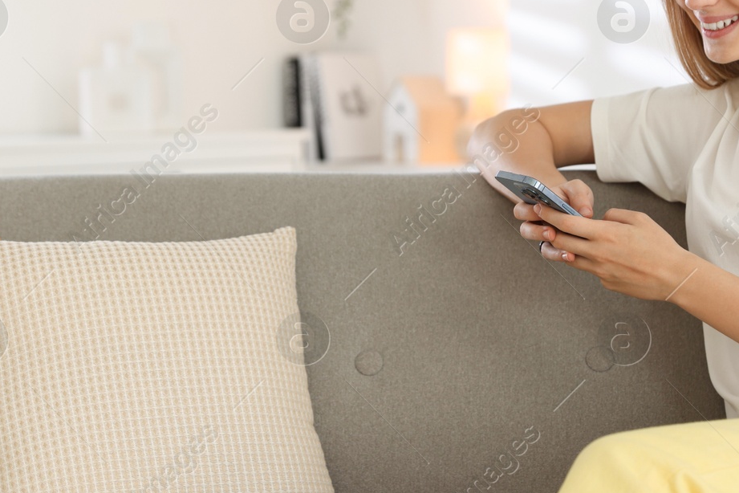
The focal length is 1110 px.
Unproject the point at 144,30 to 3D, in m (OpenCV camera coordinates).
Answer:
(-0.69, -0.67, 3.49)

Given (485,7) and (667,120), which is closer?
(667,120)

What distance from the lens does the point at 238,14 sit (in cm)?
400

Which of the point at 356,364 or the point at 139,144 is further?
the point at 139,144

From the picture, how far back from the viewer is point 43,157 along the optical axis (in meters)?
3.02

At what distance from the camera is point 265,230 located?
1556 millimetres

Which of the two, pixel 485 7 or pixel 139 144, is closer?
pixel 139 144

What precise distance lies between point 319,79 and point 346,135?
0.73 ft

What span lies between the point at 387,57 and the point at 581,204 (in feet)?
9.42

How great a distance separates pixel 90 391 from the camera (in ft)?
4.30

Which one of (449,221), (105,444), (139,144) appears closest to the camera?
(105,444)

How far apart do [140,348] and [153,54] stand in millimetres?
2352

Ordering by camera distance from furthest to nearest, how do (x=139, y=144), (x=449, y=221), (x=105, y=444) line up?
(x=139, y=144), (x=449, y=221), (x=105, y=444)

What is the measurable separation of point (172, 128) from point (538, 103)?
44.1 inches

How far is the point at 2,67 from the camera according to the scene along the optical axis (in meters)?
3.40

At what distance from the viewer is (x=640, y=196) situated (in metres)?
1.51

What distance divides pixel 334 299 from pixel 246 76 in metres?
2.62

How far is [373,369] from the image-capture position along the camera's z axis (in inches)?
59.2

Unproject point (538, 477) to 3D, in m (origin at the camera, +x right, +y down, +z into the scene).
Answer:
(0.22, 0.30, 1.45)

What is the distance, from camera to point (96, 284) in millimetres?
1360

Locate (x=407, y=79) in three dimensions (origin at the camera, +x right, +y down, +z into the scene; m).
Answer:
(0.13, -0.59, 3.91)

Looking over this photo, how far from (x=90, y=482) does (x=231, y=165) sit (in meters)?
2.18

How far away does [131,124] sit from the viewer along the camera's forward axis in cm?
340
